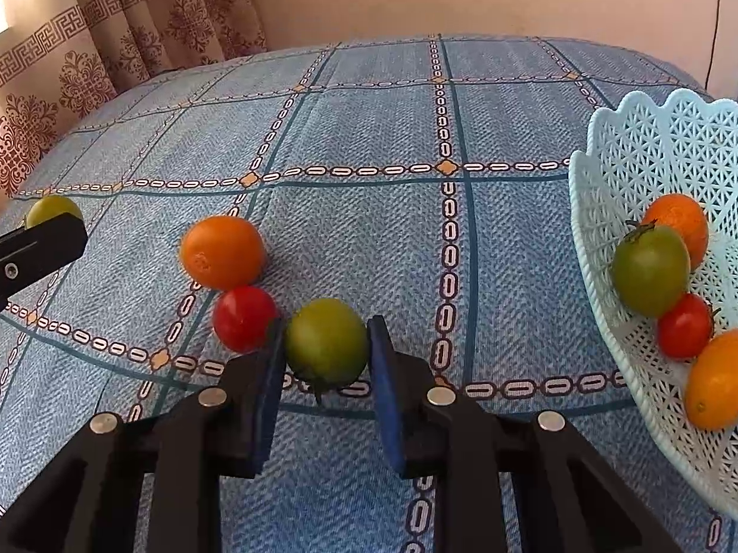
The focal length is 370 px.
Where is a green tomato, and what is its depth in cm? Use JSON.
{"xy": [324, 339], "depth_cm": 10.7}
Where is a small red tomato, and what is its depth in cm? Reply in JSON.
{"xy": [242, 315], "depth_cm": 14.5}
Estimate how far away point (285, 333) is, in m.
0.12
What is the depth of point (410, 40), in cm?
39.1
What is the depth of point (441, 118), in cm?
24.2
